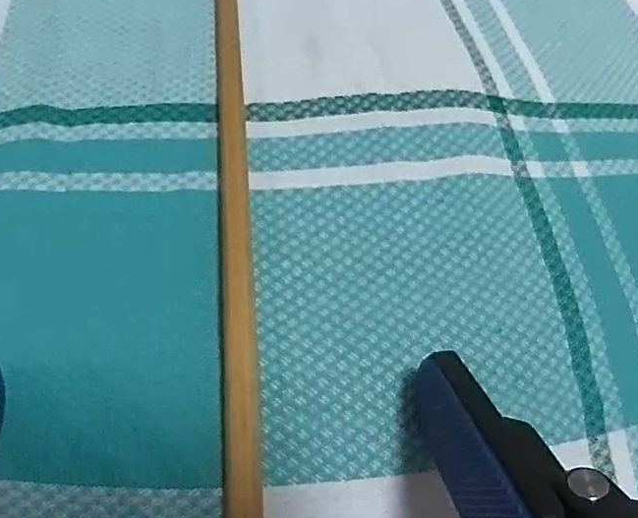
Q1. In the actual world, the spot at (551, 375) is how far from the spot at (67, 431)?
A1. Just about 4.1 in.

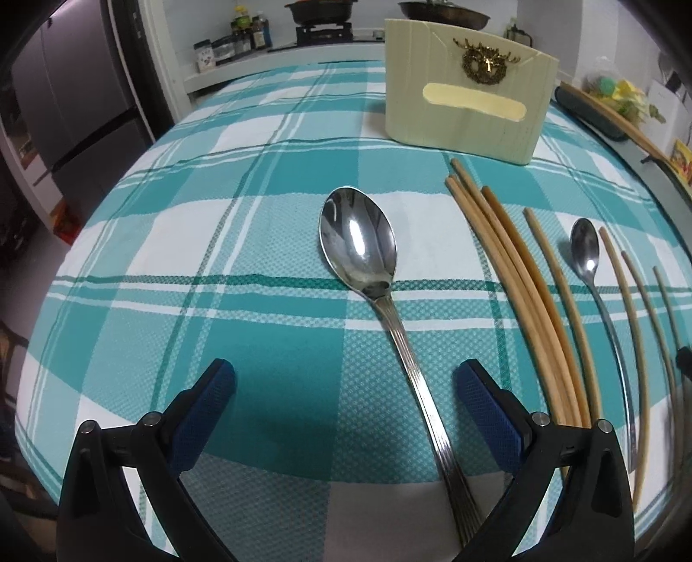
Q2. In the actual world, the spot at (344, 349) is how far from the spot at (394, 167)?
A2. Just about 6.1 in.

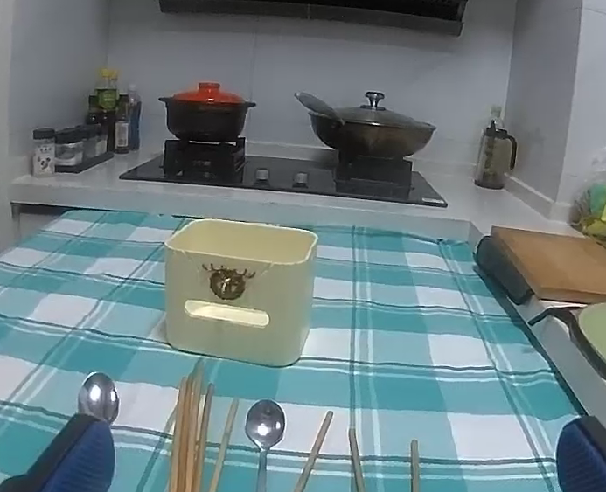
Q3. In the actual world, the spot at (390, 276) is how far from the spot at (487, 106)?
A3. Just about 36.1 in.

